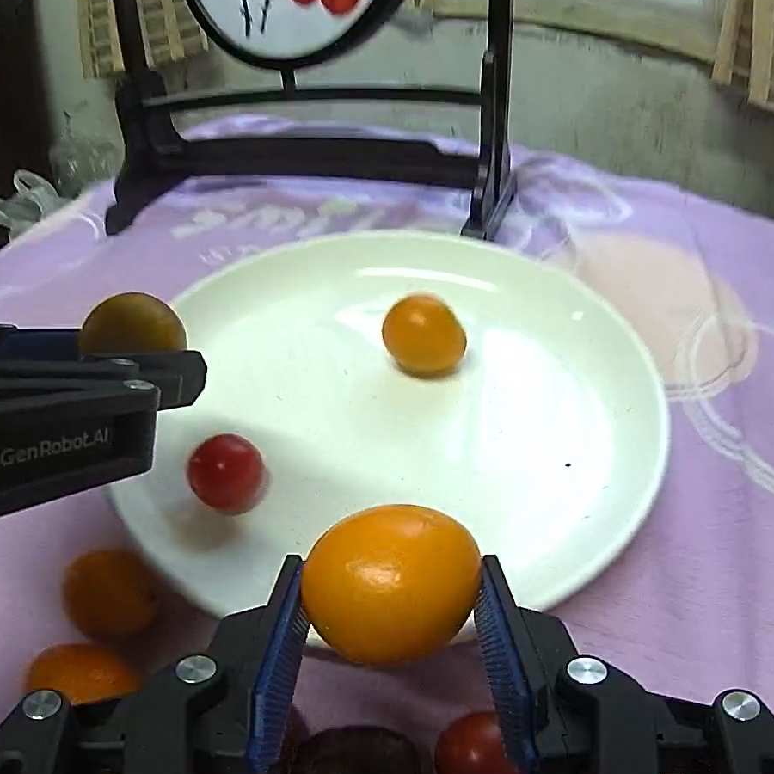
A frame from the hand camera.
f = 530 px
In this photo, which edge of the smooth orange fruit near x=388, y=586 faces toward the small orange near x=82, y=671: right or left?
left

Pick the item nearer the photo's left edge: the smooth orange fruit near x=388, y=586 or the small orange near x=82, y=671?
the small orange

